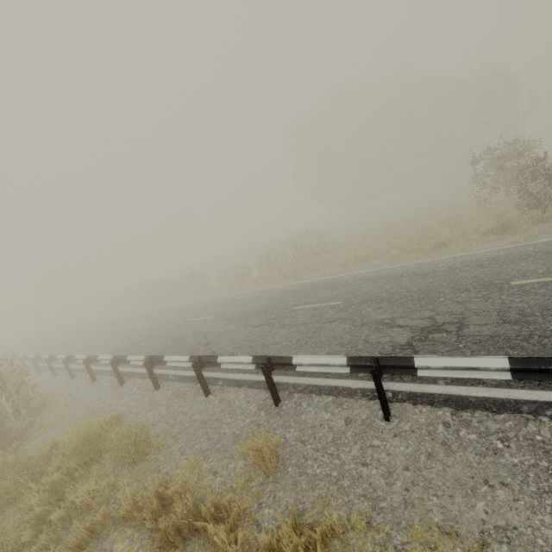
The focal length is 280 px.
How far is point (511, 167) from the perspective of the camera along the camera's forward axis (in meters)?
15.0

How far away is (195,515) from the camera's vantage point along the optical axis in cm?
357

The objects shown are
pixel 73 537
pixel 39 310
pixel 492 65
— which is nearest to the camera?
pixel 73 537

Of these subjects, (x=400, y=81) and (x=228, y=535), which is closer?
(x=228, y=535)

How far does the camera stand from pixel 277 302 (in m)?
11.0

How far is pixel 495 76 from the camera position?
1161 inches

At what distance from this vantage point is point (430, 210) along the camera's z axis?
22.8 meters

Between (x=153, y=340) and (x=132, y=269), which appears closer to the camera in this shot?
(x=153, y=340)

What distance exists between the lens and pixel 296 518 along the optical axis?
296 centimetres

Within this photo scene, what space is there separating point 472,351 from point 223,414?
184 inches

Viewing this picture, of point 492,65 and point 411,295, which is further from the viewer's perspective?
point 492,65

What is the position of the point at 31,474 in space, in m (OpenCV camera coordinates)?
(-4.85, 3.94, 5.47)

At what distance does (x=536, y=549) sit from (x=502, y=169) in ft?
58.2

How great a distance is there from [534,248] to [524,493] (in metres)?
7.74

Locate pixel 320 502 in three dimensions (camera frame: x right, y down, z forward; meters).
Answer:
(0.53, 2.69, 3.28)

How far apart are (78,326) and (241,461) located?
25.9 metres

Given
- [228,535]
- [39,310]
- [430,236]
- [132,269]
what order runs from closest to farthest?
[228,535], [430,236], [39,310], [132,269]

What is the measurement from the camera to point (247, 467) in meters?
4.09

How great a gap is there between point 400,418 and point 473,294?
392cm

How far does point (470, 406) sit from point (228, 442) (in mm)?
3773

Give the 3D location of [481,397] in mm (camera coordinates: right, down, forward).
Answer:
(2817, 1659, 3779)
